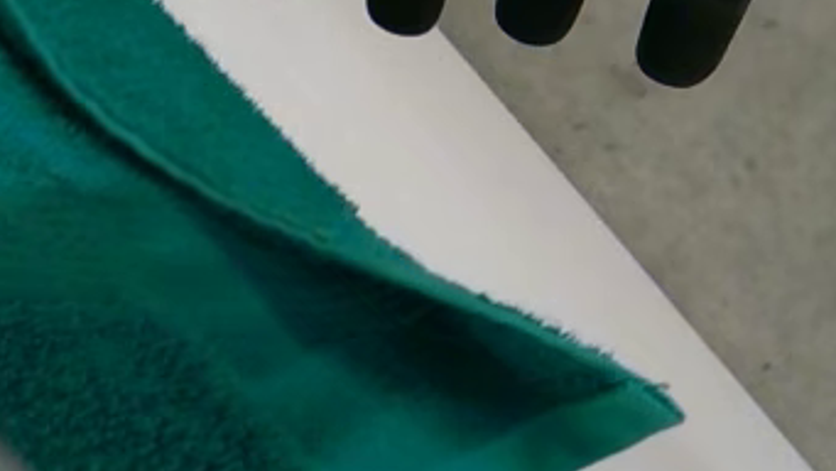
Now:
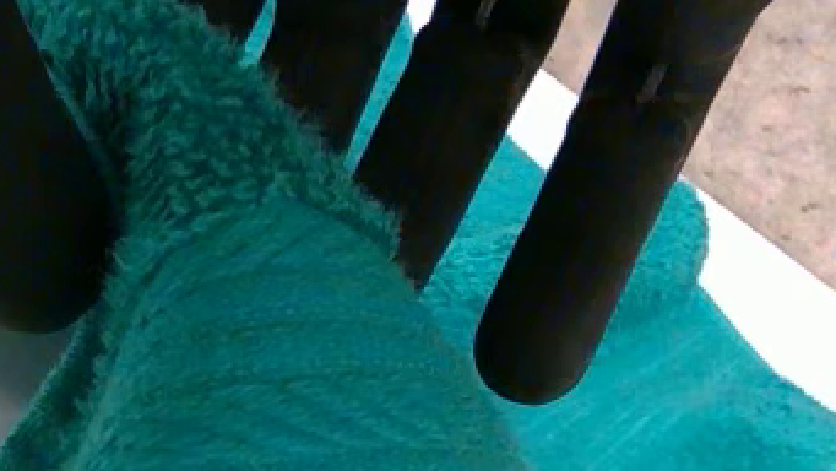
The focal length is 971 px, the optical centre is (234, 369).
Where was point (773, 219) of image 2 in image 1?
[550, 132]
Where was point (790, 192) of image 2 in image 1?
[568, 110]
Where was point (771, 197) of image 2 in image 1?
[552, 111]
